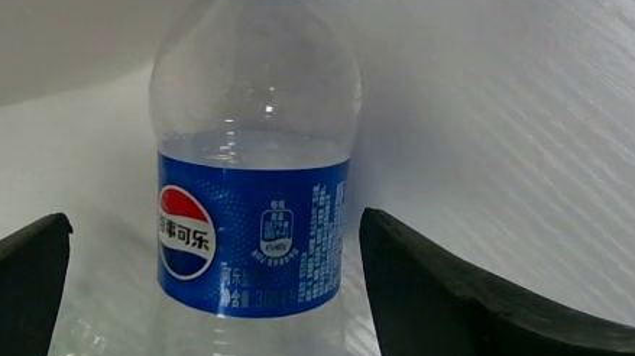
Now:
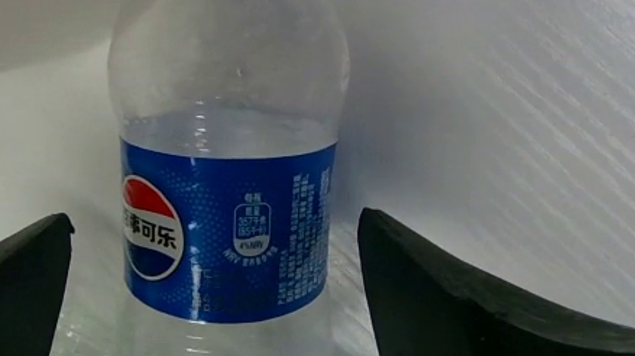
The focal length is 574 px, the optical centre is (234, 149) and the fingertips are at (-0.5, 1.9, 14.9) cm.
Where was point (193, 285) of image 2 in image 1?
[222, 283]
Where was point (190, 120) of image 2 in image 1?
[222, 136]
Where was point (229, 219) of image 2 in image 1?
[256, 223]
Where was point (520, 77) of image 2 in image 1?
[511, 103]
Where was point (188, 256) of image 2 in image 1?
[219, 257]
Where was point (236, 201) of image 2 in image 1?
[262, 208]
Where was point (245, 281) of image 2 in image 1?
[269, 279]
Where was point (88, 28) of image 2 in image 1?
[130, 59]
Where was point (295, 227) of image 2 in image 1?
[314, 233]
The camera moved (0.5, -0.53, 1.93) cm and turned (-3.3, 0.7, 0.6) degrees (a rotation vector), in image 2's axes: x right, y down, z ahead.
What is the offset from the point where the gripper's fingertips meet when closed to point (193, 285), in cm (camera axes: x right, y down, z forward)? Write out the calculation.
Match in image 1: (222, 283)
Lens distortion: small
Without the rotation = (222, 283) rotated by (3.3, -0.7, -0.6) degrees = (216, 249)
Parallax in y = 249 - 285 = -36 px
Pixels from centre = 249 - 149 = 100 px
Depth = (focal length * move down - pixels from centre * move ahead) / parallax = (574 * (-0.53) - 100 * 1.93) / (-36) = (-304.22 - 193) / (-36) = -497.22 / (-36) = 13.8 cm
Right of the camera = (x - centre x) * depth / focal length = (193 - 234) * 13.8 / 574 = -1.0 cm
Down from the camera = (y - centre y) * depth / focal length = (285 - 149) * 13.8 / 574 = 3.3 cm
From the fingertips = (right, down, depth) - fingertips = (-1.0, 3.3, 13.8) - (-0.5, 1.9, 14.9) = (-0.5, 1.4, -1.1) cm
Is that point where the fingertips would close? yes
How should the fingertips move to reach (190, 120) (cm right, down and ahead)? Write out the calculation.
Match in image 1: (222, 136)
Lens distortion: small
Without the rotation = (222, 136) rotated by (3.3, -0.7, -0.6) degrees = (215, 103)
Parallax in x = 215 - 190 = 25 px
Pixels from centre = 215 - 234 = -19 px
Depth = (focal length * move right - pixels from centre * move ahead) / parallax = (574 * 0.5 - (-19) * 1.93) / 25 = (287 - (-36.67)) / 25 = 323.67 / 25 = 12.9 cm
Right of the camera = (x - centre x) * depth / focal length = (190 - 234) * 12.9 / 574 = -1.0 cm
Down from the camera = (y - centre y) * depth / focal length = (120 - 149) * 12.9 / 574 = -0.7 cm
From the fingertips = (right, down, depth) - fingertips = (-1.0, -0.7, 12.9) - (-0.5, 1.9, 14.9) = (-0.5, -2.6, -2.0) cm
Is that point where the fingertips would close? no
